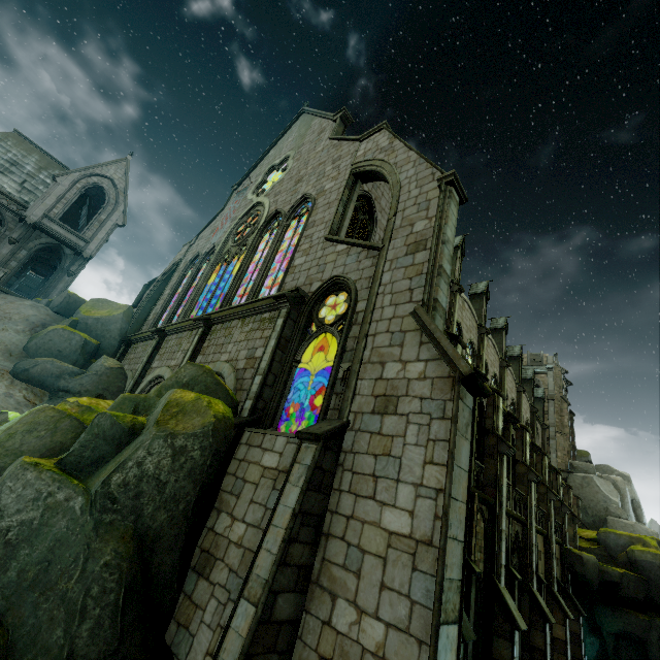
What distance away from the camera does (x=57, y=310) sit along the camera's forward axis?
2100 cm

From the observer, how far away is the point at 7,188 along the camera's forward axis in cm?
2356

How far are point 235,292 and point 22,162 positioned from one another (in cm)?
2368

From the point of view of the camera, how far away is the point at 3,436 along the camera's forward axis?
829cm

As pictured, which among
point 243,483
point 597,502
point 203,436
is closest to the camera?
point 203,436

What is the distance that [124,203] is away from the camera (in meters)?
28.0

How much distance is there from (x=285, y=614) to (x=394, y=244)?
9.15 m

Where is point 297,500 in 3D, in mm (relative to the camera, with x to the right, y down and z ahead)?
(-624, 3277, 6336)

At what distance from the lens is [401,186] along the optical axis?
11539 mm

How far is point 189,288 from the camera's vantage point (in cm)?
2158

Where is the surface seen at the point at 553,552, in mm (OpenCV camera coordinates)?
(14958, 14889, 22109)

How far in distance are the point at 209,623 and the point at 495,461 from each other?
46.7 ft

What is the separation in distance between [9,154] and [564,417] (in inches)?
2516

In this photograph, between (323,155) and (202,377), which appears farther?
(323,155)

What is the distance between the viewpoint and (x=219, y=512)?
796 cm

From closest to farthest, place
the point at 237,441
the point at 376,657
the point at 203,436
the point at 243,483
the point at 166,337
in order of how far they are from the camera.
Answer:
the point at 376,657 → the point at 203,436 → the point at 243,483 → the point at 237,441 → the point at 166,337

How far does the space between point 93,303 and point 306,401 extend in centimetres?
1851

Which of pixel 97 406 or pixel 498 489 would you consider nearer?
pixel 97 406

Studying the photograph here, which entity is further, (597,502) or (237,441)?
(597,502)

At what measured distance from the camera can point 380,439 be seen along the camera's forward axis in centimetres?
698

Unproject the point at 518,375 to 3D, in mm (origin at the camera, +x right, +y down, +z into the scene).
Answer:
(19801, 4828, 34719)

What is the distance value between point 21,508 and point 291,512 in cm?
488

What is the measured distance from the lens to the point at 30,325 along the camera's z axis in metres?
18.5
